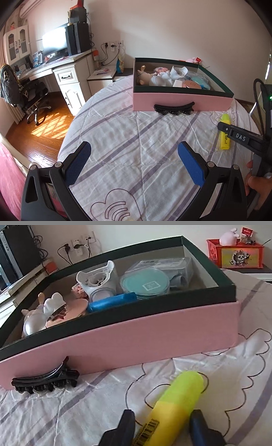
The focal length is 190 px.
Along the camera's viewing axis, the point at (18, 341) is 15.4 cm out.
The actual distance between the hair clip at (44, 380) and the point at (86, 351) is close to 5.9 cm.
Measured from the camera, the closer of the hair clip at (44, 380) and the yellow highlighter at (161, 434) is the yellow highlighter.
